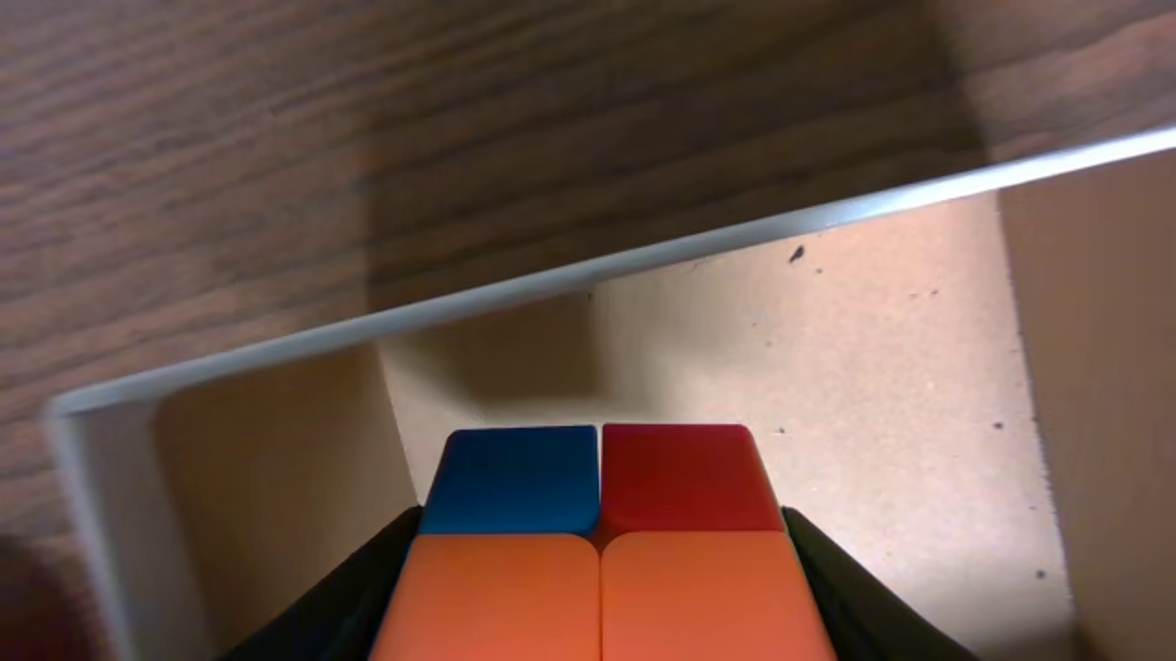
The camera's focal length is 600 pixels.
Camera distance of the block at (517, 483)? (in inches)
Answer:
3.3
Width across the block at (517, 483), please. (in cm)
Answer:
2.3
